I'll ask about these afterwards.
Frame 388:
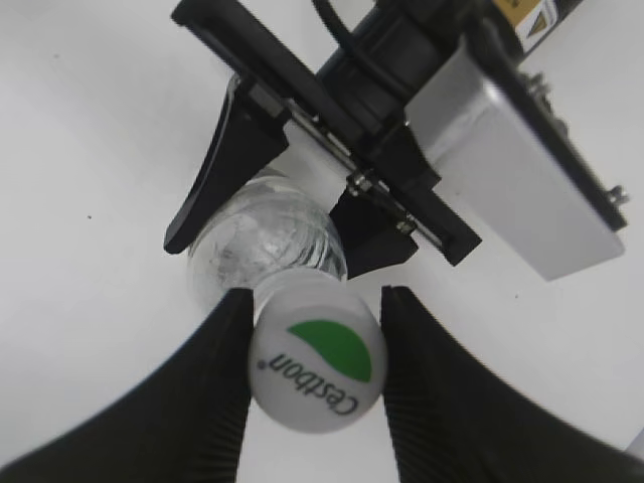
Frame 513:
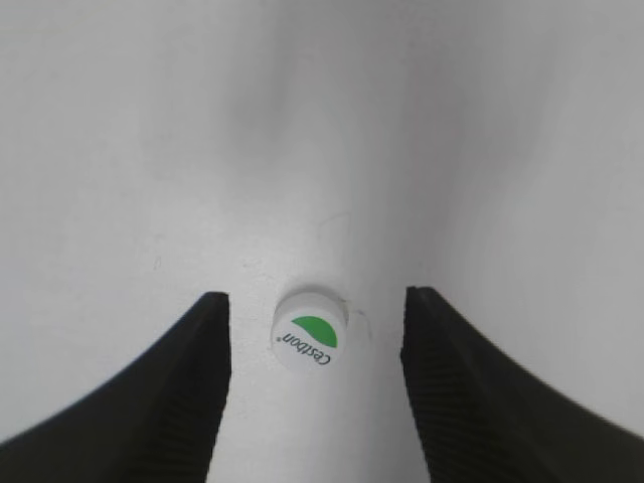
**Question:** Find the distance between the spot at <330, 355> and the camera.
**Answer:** 203 mm

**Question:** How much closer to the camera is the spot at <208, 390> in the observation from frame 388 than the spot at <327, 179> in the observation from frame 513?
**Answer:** 120 mm

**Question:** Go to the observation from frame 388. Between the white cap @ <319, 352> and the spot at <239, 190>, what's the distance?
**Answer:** 107 mm

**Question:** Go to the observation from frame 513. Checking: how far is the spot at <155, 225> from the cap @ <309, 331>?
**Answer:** 77 mm

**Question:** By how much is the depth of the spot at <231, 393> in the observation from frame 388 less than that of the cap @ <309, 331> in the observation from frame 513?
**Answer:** 107 mm

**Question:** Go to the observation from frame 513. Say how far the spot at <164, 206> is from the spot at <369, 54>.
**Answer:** 101 mm

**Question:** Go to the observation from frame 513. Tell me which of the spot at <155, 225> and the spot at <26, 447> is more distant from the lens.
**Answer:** the spot at <155, 225>

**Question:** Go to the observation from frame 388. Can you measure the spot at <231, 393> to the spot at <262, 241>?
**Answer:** 87 mm

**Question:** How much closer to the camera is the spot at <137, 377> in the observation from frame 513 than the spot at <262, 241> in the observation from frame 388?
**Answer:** 96 mm

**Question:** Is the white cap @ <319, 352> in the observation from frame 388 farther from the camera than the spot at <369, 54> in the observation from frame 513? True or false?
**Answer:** false

